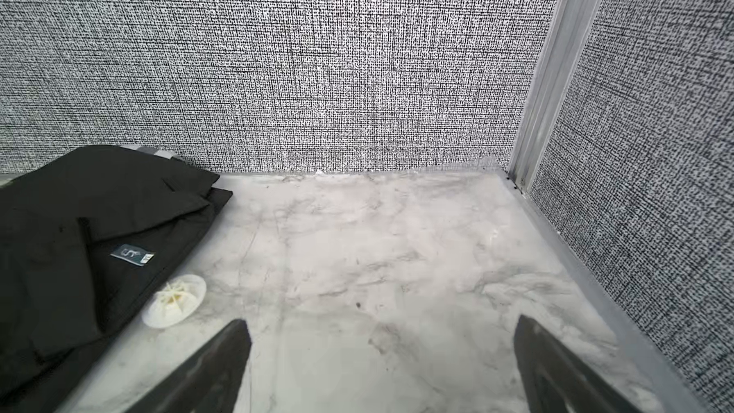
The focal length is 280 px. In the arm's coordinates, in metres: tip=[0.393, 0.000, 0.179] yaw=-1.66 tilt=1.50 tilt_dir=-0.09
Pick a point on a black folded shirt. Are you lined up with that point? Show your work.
Black folded shirt: at (84, 214)
Going straight down, the gripper lands: below the picture
Offset right in the picture ≈ -0.333 m
Offset up in the picture ≈ 0.187 m
Picture right, in the arm's axes = (cos(yaw), sin(yaw)) = (cos(-1.66), sin(-1.66)) = (-0.089, -0.996)
Picture up, in the arm's axes = (-sin(yaw), cos(yaw)) = (0.996, -0.089)
Move = offset right × picture right + offset up × picture up = -0.333 × (-0.089, -0.996) + 0.187 × (0.996, -0.089) = (0.216, 0.315) m
Target = tip + move = (0.393, 0.000) + (0.216, 0.315) = (0.609, 0.315) m
Length of the move = √(0.216² + 0.315²) = 0.382 m
Lined up (within 0.02 m)? 0.382 ≥ 0.02, so no
